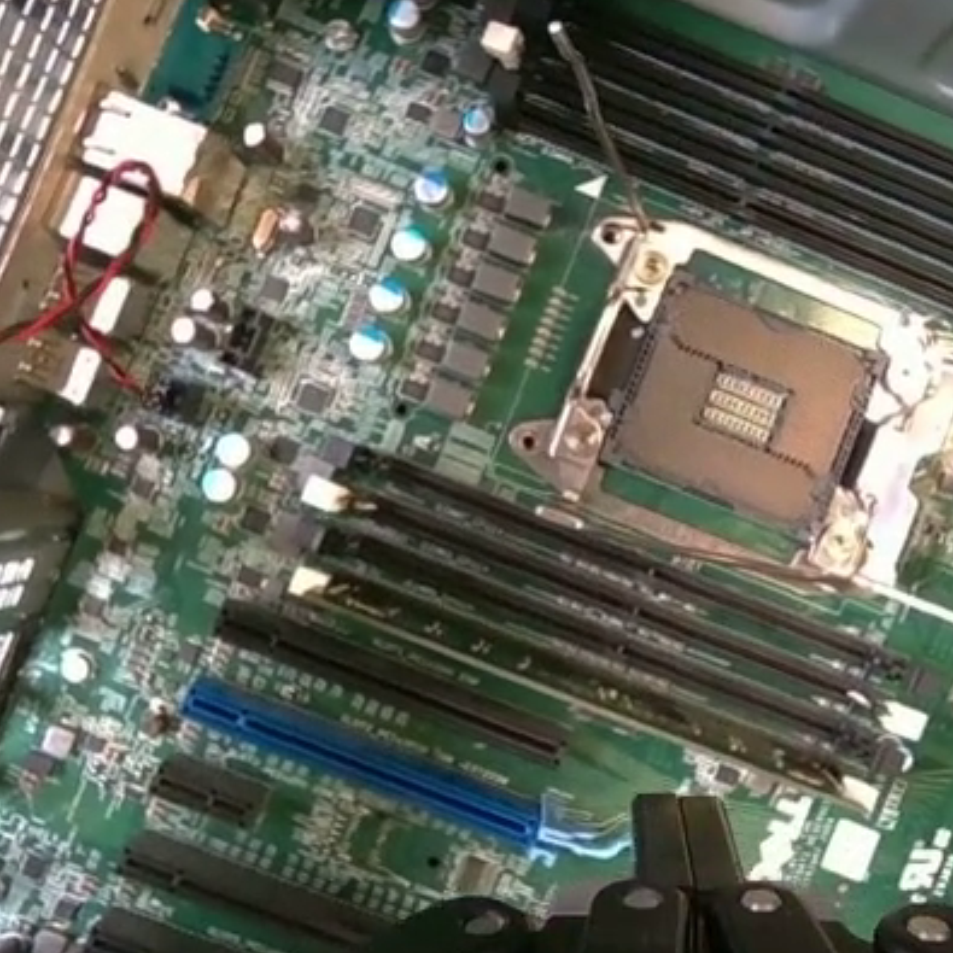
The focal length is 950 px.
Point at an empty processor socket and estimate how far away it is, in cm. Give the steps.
Pixel: (732, 387)
Edges: (634, 363), (853, 451)
Size in pixels = sqrt((853 - 634)^2 + (451 - 363)^2) = 236 px
True size ≈ 6.0 cm
Distance = focal length * true size / size in pixels = 950 * 6.0 / 236 = 24.2 cm
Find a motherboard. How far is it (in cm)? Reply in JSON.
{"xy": [406, 300], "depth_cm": 23.6}
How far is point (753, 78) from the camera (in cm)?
24.1
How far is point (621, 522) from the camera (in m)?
0.239
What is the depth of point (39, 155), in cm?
19.8
